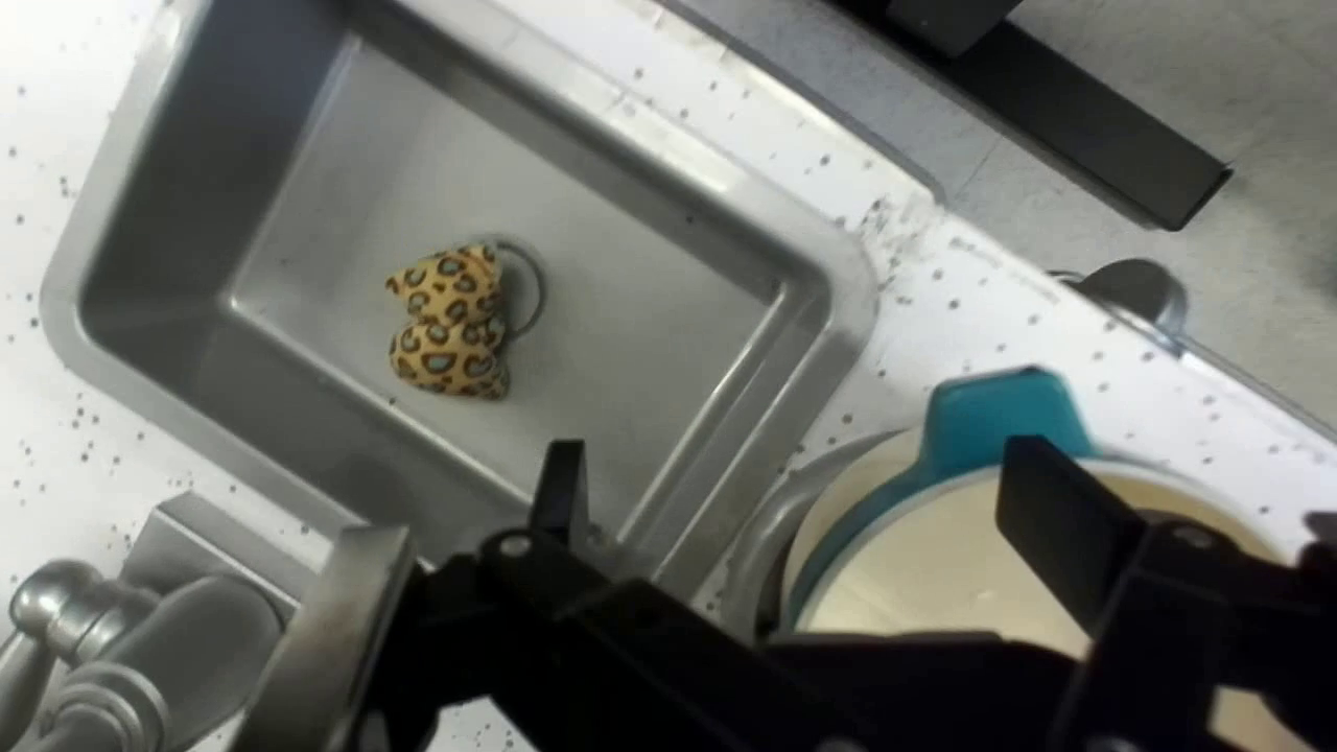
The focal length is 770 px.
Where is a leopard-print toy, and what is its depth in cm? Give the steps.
Position in the image: (447, 288)
Edges: (441, 253), (450, 393)
Span in pixels = √((450 - 441)² + (393 - 253)²) = 140 px
Actual span ≈ 5.8 cm
Depth = focal length · actual span / span in pixels = 770 · 5.8 / 140 = 31.9 cm
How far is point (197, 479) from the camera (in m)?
0.29
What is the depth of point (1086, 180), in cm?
76.8
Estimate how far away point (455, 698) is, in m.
0.11
